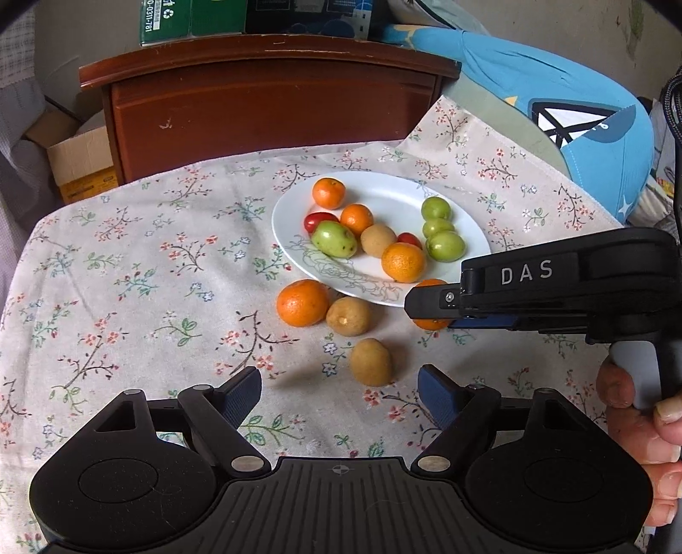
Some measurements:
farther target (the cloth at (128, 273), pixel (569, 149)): Pixel (569, 149).
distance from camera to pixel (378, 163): 0.408 m.
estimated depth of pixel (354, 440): 0.162 m.
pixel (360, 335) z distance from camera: 0.214 m.
